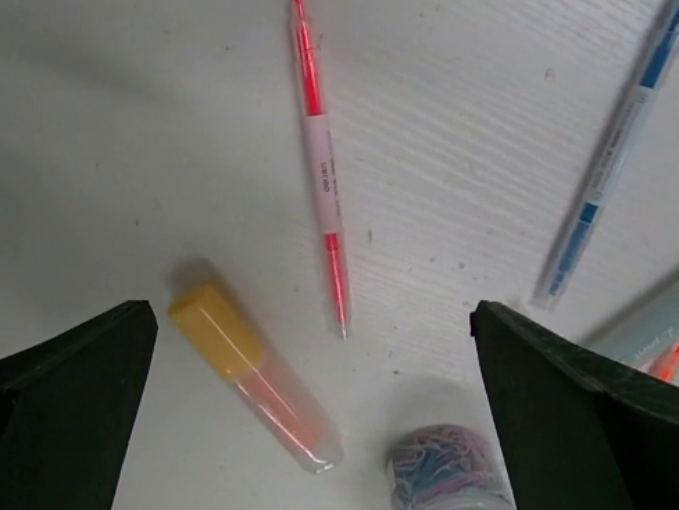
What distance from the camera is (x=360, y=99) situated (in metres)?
0.21

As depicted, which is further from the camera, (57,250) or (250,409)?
(250,409)

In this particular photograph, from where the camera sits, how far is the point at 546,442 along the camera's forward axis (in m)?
0.10

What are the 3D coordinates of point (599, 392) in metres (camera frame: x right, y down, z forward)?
(0.040, 0.021, 0.084)

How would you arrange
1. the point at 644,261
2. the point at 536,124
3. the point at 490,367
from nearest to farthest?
the point at 490,367 < the point at 536,124 < the point at 644,261

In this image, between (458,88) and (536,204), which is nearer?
(458,88)

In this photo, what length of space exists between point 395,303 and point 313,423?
0.243 ft

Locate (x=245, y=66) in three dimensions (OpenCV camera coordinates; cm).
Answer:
(-3.5, -7.1, 20.2)

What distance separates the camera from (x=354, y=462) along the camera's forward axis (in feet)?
0.94

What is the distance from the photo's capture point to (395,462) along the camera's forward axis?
0.28 metres

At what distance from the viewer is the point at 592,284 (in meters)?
0.25

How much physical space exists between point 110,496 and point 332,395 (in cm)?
15.4

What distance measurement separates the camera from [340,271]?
0.774 ft

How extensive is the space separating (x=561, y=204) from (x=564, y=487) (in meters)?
0.16

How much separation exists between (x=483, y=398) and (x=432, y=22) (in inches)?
6.98

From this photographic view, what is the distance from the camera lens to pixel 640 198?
0.23 metres

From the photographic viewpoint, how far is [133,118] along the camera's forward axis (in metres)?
0.21

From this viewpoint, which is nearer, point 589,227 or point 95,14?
point 95,14

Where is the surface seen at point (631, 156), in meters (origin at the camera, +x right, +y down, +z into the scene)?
(0.119, -0.040, 0.222)

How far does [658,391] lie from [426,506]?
18.4 cm

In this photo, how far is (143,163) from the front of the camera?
216mm

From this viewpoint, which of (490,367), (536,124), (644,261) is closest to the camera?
(490,367)

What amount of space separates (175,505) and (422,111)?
9.63 inches
